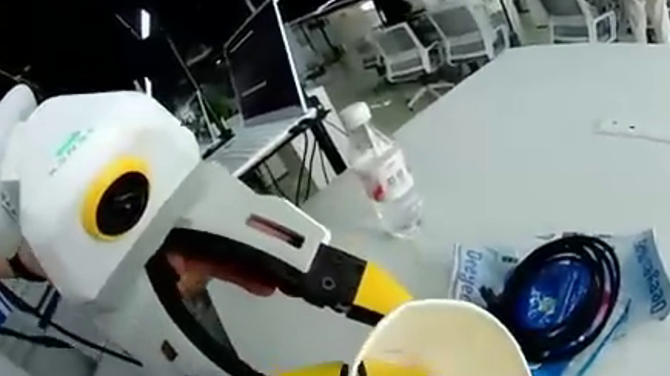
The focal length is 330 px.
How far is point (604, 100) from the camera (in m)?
0.426
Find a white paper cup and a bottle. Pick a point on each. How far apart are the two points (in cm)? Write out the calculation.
White paper cup: pixel (448, 339), depth: about 11.3 cm
Bottle: pixel (378, 162), depth: about 35.2 cm
Gap across the image: about 10.4 cm
Depth gap = 35.2 - 11.3 = 23.9 cm
Total distance = sqrt(gap across the image^2 + depth gap^2) = sqrt(10.4^2 + 23.9^2) = 26.1 cm
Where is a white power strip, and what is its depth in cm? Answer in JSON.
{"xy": [616, 128], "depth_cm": 35.6}
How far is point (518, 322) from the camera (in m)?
0.218
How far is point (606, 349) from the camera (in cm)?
17.4
